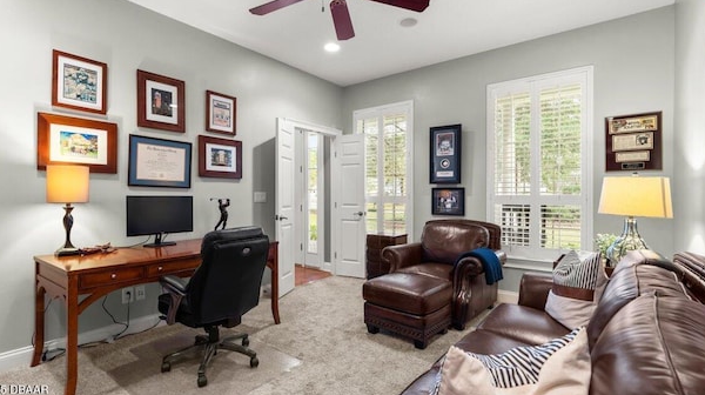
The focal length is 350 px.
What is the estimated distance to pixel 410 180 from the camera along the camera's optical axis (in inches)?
194

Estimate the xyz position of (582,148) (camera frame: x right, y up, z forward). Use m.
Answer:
(2.40, 0.51, 3.73)

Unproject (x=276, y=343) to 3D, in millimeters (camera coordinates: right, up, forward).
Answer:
(-617, -1188, 2847)

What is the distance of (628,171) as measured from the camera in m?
3.51

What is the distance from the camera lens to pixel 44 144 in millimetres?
2600

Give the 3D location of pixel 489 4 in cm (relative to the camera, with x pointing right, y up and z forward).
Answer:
(124, 176, 323)

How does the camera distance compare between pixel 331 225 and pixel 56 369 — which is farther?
pixel 331 225

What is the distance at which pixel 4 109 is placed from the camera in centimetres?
244

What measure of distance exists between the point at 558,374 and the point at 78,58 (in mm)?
3641

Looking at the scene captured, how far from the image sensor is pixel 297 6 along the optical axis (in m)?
3.22

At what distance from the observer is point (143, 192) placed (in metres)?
3.21

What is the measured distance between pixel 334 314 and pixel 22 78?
10.5 feet

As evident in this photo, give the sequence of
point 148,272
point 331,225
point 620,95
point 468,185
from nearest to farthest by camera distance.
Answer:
point 148,272
point 620,95
point 468,185
point 331,225

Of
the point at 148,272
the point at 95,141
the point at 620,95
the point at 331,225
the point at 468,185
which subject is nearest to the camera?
the point at 148,272

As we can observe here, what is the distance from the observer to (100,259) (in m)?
2.39

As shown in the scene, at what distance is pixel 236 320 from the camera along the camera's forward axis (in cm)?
246

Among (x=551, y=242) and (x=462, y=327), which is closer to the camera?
(x=462, y=327)

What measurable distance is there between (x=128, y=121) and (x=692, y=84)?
4491 millimetres

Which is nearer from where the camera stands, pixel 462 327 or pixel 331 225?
pixel 462 327

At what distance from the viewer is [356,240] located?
5171 mm

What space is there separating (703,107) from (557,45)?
1937mm

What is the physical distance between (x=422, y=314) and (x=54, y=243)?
114 inches

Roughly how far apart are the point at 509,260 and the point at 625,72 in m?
2.24
